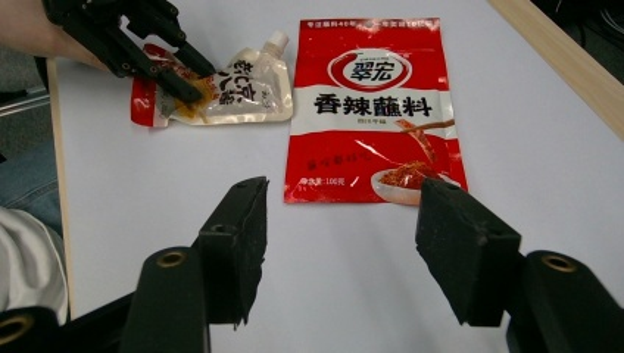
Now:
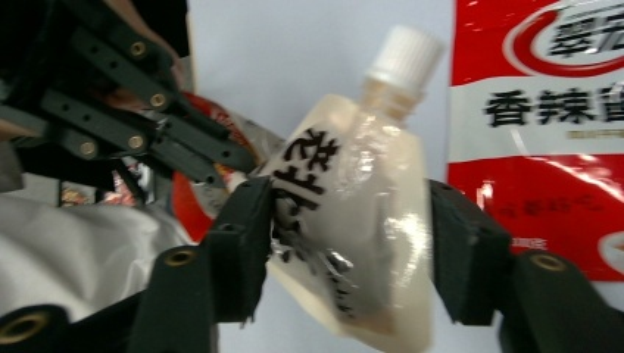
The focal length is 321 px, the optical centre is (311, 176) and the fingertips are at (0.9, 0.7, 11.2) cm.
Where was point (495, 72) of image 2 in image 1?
[321, 82]
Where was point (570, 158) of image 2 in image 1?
[357, 133]
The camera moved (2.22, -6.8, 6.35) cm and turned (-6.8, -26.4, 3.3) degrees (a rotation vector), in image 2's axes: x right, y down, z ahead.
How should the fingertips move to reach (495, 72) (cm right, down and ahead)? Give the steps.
Match in image 1: (321, 82)
Lens distortion: small
Corrected for the turn = (321, 82) rotated by (6.8, 26.4, -3.3) degrees = (479, 17)
Disparity in y = 17 - 72 = -55 px
Pixels from centre = 17 - 176 = -159 px
Depth = (focal length * move down - pixels from centre * move ahead) / disparity = (321 * (-6.8) - (-159) * 6.35) / (-55) = (-2182.8 - (-1009.65)) / (-55) = -1173.15 / (-55) = 21.3 cm
Right of the camera = (x - centre x) * depth / focal length = (495 - 311) * 21.3 / 321 = 12.2 cm
Down from the camera = (y - centre y) * depth / focal length = (72 - 176) * 21.3 / 321 = -6.9 cm
Offset = (right, down, depth) - fingertips = (12.2, -6.9, 21.3) - (0.9, 0.7, 11.2) = (11.3, -7.6, 10.1) cm
Between the fingers? no
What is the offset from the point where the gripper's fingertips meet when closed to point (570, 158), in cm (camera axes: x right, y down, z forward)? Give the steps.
Match in image 1: (357, 133)
Lens distortion: small
Corrected for the turn = (357, 133) rotated by (6.8, 26.4, -3.3) degrees = (531, 72)
Disparity in y = 72 - 158 = -86 px
Pixels from centre = 72 - 176 = -104 px
Depth = (focal length * move down - pixels from centre * move ahead) / disparity = (321 * (-6.8) - (-104) * 6.35) / (-86) = (-2182.8 - (-660.4)) / (-86) = -1522.4 / (-86) = 17.7 cm
Right of the camera = (x - centre x) * depth / focal length = (570 - 311) * 17.7 / 321 = 14.3 cm
Down from the camera = (y - centre y) * depth / focal length = (158 - 176) * 17.7 / 321 = -1.0 cm
Offset = (right, down, depth) - fingertips = (14.3, -1.0, 17.7) - (0.9, 0.7, 11.2) = (13.4, -1.7, 6.5) cm
Between the fingers? no
